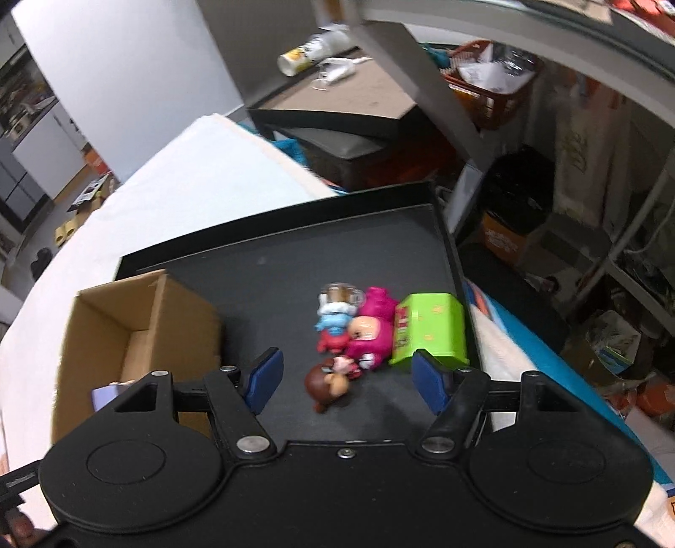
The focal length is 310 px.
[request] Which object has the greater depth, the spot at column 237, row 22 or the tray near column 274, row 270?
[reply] the spot at column 237, row 22
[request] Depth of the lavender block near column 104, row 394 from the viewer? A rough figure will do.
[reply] roughly 221 millimeters
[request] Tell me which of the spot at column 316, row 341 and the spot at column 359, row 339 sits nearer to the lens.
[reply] the spot at column 359, row 339
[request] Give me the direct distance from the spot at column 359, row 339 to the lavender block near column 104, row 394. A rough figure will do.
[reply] roughly 252 millimeters
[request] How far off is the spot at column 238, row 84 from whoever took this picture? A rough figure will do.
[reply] roughly 597 millimeters
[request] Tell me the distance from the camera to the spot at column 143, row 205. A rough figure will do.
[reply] roughly 459 millimeters
